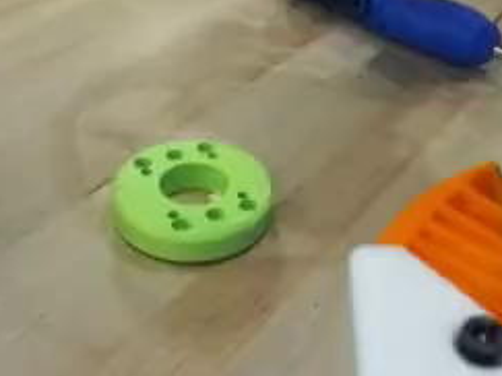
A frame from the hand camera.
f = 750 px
For the blue screwdriver @ <428, 21> and the green disc @ <193, 203>, which is farther from the camera?
The blue screwdriver
For a two-finger grasp, how wide is the green disc @ <193, 203> in centimetres? A rough figure will do.
8 centimeters
From the green disc @ <193, 203>, how far is the blue screwdriver @ <428, 21> in centimetres? A rough figure will do.
25 centimeters
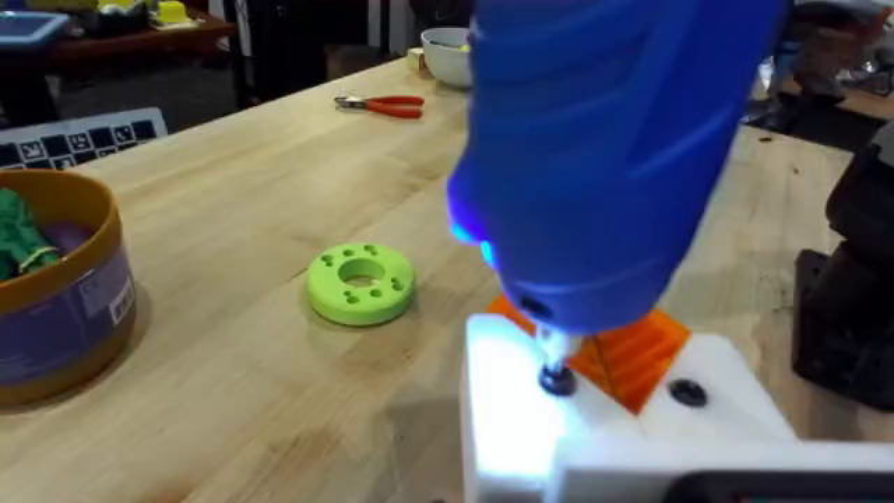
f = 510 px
For the green disc @ <361, 277> and the white bowl @ <444, 57>, which is farther from the camera?
The white bowl
From the white bowl @ <444, 57>, how far is the green disc @ <361, 277> in centimetres? A rough figure will do.
53 centimeters
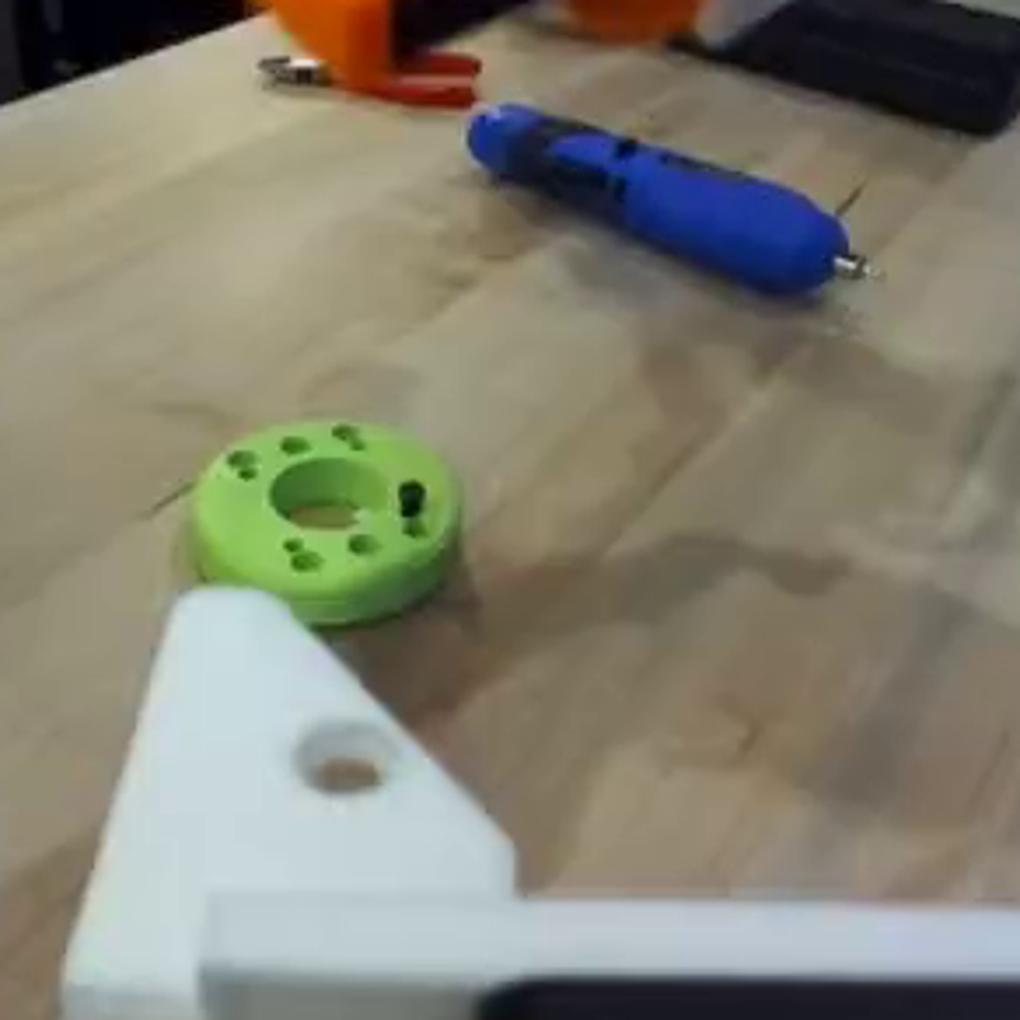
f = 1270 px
For the screwdriver @ <703, 211> and the green disc @ <323, 494>, which is farther from the camera?
The screwdriver
From the green disc @ <323, 494>, how far is the screwdriver @ <703, 211> in centimetres? A rough figure will do.
25 centimeters
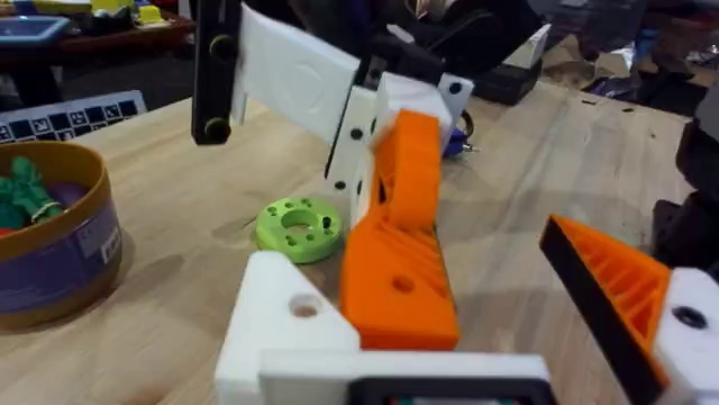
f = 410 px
For the green disc @ <298, 221> and the black-and-white checker strip @ <61, 122>, which is farther from the camera?
The black-and-white checker strip
From the green disc @ <298, 221>, how far is the black-and-white checker strip @ <61, 122> in centimetres? A rough figure will do.
133 centimeters
